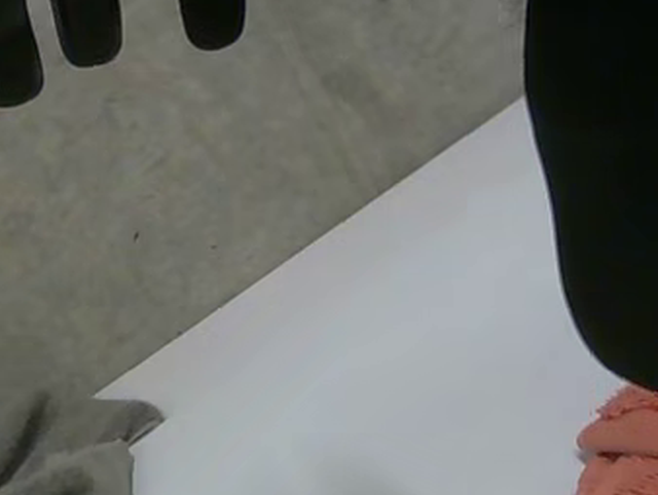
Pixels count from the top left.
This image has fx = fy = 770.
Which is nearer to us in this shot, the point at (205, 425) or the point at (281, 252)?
The point at (205, 425), it seems.
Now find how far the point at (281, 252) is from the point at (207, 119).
I'd say 14.1 centimetres.
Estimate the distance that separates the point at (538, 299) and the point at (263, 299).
It's about 29.9 centimetres.
